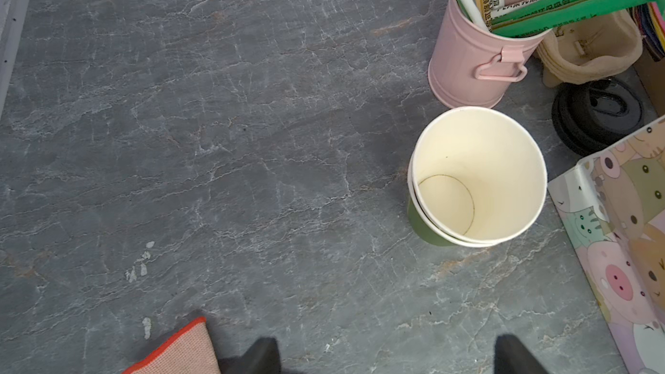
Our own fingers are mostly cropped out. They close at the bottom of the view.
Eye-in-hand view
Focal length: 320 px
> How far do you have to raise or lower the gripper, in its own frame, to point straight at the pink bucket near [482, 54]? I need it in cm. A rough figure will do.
5 cm up
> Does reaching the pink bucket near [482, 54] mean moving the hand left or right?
Right
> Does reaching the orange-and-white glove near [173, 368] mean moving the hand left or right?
Left
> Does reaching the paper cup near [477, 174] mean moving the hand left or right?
Right
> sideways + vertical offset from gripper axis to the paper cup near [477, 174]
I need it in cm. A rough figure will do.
9 cm right, then 4 cm down
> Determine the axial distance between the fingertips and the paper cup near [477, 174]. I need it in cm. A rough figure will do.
Roughly 20 cm
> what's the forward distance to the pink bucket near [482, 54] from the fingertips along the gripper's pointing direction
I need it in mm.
Roughly 230 mm
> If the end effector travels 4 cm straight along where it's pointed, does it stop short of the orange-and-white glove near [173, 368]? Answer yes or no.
Yes
